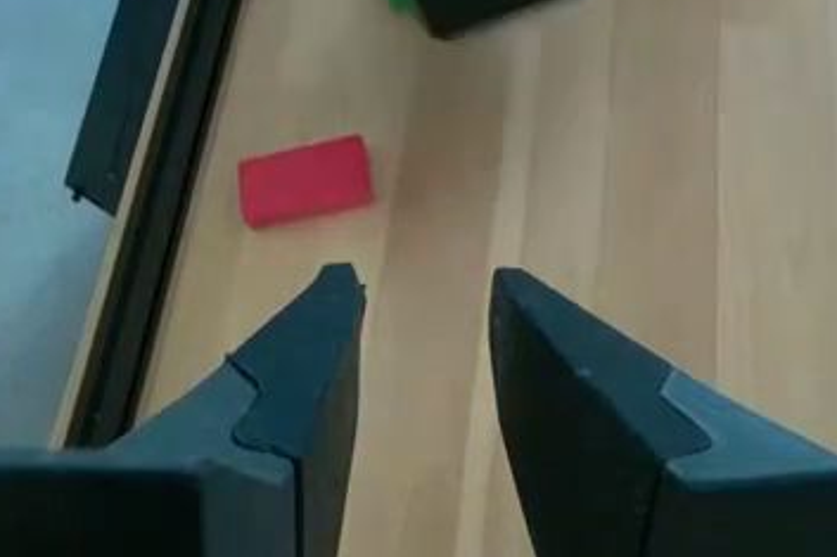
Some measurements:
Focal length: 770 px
hand lateral shift for the small red rectangular block = Left: 33 millimetres
the small red rectangular block depth along approach from the gripper tips = 236 millimetres
